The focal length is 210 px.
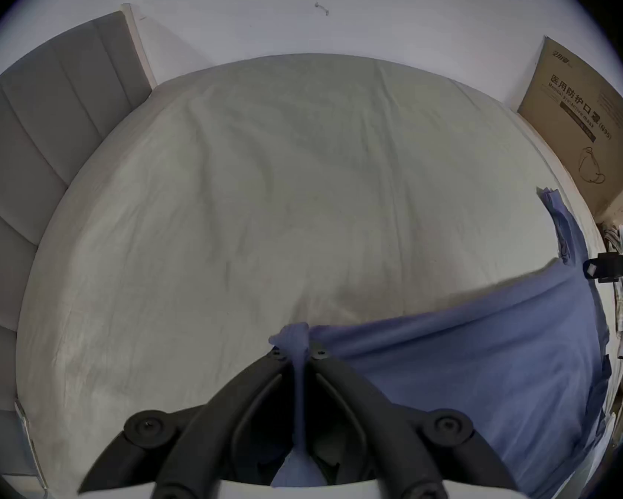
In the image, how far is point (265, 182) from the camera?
18.5cm

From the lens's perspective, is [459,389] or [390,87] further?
[390,87]

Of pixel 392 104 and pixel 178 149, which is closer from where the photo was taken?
pixel 178 149

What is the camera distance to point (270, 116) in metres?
0.246

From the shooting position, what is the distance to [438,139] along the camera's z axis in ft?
0.784

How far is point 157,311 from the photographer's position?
0.416 ft

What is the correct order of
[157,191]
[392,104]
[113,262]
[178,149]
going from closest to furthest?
[113,262] → [157,191] → [178,149] → [392,104]

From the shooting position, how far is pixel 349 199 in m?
0.177

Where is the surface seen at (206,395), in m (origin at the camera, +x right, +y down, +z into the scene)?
(-0.066, 0.094, 0.103)

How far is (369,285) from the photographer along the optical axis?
0.142m

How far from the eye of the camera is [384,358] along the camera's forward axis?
0.420ft

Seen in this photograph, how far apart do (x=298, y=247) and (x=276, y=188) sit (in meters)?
0.063

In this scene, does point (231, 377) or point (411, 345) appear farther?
point (411, 345)

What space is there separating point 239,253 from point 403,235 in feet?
0.424

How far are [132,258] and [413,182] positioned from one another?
27.9cm

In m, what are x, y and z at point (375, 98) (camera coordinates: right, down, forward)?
(0.112, -0.255, 0.289)

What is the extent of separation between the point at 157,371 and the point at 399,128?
1.204 feet

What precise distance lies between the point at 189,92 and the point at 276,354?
543mm

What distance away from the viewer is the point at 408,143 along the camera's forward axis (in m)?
0.225

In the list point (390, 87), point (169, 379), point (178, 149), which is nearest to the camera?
point (169, 379)

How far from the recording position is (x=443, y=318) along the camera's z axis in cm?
13.1

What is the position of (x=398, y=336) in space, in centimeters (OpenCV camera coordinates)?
(6.0, 5.8, 12.9)

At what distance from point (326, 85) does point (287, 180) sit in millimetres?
270
